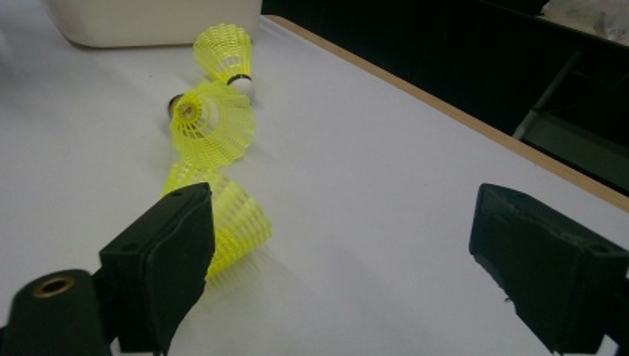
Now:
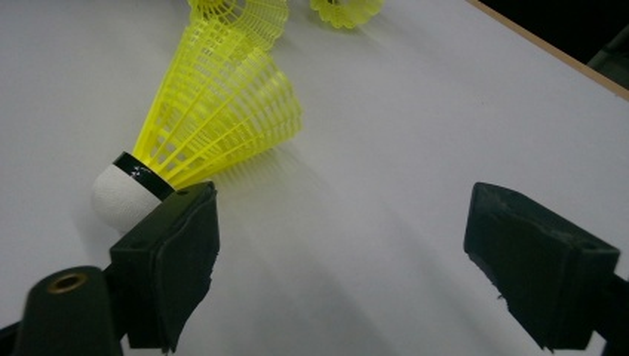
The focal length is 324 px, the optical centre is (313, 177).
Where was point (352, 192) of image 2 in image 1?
[319, 282]
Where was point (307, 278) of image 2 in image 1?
out of view
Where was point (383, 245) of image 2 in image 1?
[349, 329]
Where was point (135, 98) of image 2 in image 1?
[127, 217]
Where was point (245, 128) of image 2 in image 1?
[226, 244]
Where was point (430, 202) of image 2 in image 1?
[387, 283]
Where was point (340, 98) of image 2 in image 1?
[304, 196]
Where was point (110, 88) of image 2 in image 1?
[104, 209]
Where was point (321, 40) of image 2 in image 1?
[285, 144]
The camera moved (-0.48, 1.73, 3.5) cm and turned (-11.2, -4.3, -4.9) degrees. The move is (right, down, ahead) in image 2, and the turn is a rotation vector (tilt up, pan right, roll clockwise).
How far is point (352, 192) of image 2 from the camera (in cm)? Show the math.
In image 1: (319, 282)
Lens distortion: small
Without the rotation = (319, 282) rotated by (11.2, 4.3, 4.9) degrees = (337, 217)
Parallax in y = 217 - 192 = 25 px
Pixels from centre = 217 - 177 = 40 px
Depth = (focal length * move down - pixels from centre * move ahead) / parallax = (324 * 1.73 - 40 * 3.5) / 25 = (560.52 - 140) / 25 = 420.52 / 25 = 16.8 cm
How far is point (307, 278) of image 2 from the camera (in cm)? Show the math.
In image 1: out of view, so can't triangulate
Estimated depth ~ 13.0 cm
